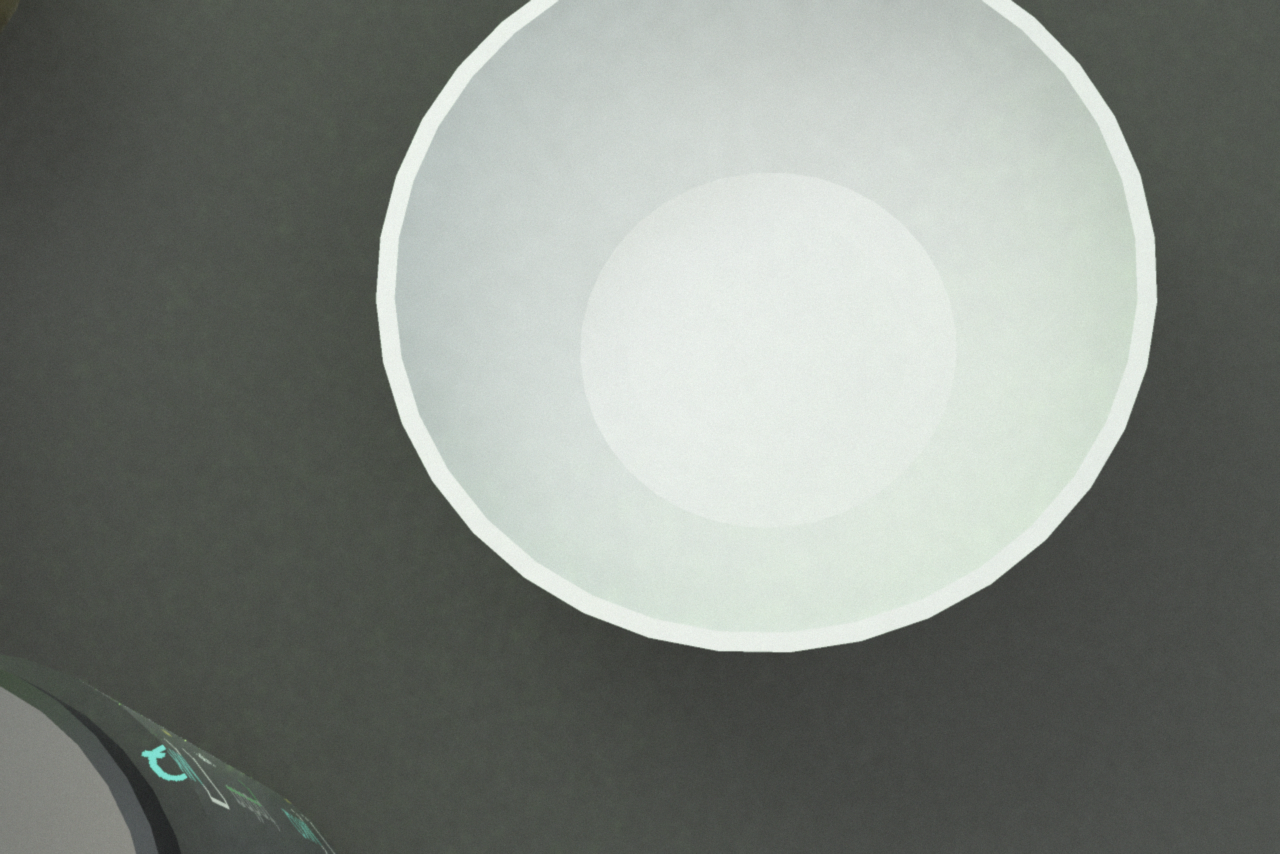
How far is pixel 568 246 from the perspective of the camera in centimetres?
39.5

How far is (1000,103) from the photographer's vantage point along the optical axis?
377 mm

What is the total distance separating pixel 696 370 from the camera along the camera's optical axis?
39.2 centimetres

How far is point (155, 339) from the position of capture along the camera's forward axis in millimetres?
406

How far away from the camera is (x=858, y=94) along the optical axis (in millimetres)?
392

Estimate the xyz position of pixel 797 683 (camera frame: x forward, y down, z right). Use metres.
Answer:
(0.378, 0.044, 0.027)

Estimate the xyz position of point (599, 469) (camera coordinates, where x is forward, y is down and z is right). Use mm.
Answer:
(384, 7, -7)

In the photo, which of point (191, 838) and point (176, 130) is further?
point (176, 130)

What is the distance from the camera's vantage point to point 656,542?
37.6 centimetres

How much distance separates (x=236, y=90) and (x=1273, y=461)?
20.2 centimetres

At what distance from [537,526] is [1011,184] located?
0.332 ft

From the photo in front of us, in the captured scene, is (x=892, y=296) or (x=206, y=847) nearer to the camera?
(x=206, y=847)

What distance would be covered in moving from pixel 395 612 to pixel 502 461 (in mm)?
38

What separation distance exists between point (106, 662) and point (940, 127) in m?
0.174

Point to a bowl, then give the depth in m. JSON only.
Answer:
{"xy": [766, 306], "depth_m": 0.395}

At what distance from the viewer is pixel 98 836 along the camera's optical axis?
10.25 inches

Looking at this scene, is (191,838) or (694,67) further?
(694,67)

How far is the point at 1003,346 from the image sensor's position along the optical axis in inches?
15.03
